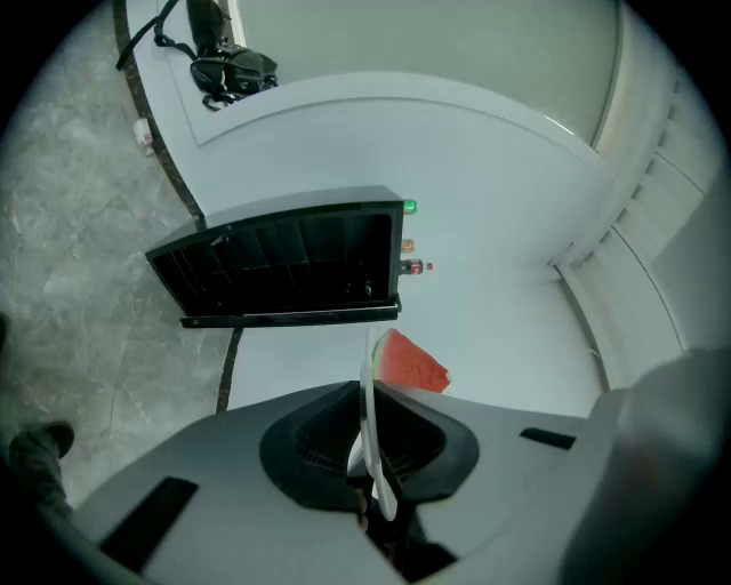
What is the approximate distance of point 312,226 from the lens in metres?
0.735

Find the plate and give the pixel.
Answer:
(371, 440)

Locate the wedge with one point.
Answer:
[408,363]

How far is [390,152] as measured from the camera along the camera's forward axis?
56.7 centimetres

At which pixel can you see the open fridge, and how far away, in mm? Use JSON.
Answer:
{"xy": [286, 265], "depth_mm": 845}

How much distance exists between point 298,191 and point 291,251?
0.290m

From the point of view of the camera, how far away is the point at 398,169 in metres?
0.616

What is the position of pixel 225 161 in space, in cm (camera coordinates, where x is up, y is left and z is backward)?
(57.0, 60.0, -50.6)

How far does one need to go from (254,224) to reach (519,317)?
140.4 centimetres

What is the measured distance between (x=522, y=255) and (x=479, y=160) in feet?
2.564

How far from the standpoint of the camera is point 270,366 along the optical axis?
0.887 m

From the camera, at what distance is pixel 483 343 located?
0.829 metres

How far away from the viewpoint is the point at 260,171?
57.0cm

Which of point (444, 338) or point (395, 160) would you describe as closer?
point (395, 160)

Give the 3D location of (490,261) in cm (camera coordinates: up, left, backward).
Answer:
(22.1, -82.3, -98.6)

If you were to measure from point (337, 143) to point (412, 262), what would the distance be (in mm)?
555

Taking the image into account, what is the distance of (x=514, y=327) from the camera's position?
0.844 meters

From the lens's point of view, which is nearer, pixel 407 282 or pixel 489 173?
pixel 489 173

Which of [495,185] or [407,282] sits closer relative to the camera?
[495,185]

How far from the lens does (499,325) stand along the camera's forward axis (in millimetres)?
866
